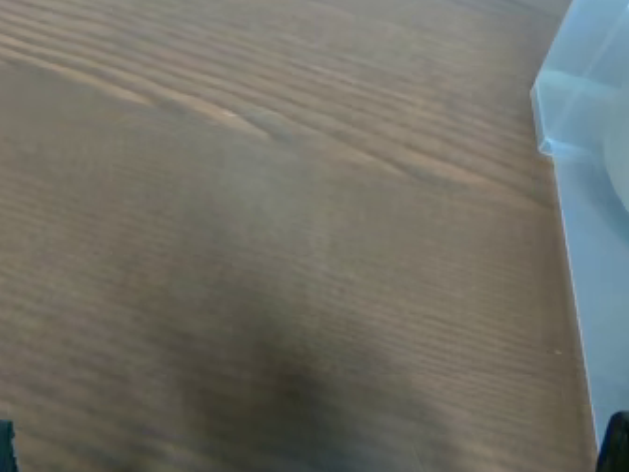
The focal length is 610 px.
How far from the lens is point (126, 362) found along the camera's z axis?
218 mm

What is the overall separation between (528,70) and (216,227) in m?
0.26

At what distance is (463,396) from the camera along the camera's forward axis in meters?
0.24

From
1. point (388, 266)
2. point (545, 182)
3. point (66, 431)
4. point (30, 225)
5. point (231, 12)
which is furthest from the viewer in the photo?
point (231, 12)

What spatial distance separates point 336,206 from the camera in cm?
28.9

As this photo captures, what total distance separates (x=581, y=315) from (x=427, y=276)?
2.89 inches

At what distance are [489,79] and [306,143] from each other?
0.482 ft

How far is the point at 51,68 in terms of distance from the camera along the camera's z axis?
1.003ft

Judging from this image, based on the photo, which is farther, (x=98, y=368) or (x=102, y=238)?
(x=102, y=238)

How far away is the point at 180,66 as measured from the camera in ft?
1.08

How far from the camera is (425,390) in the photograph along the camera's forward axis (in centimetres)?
23.9

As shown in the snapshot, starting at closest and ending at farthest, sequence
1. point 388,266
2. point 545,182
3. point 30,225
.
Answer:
point 30,225
point 388,266
point 545,182

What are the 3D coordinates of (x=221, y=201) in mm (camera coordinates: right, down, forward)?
(-42, -16, 276)

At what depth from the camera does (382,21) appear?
404mm

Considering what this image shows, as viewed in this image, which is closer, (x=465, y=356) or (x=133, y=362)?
(x=133, y=362)

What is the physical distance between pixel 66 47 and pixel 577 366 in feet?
0.97

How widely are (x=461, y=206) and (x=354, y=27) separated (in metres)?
0.15

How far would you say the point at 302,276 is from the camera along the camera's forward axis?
0.853ft

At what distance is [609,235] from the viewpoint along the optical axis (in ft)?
1.05

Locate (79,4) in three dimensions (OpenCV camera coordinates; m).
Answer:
(-0.135, -0.133, 0.343)

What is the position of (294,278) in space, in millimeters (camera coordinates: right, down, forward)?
(-9, 18, 258)

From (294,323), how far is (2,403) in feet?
0.36

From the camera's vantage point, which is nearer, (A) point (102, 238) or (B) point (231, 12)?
(A) point (102, 238)
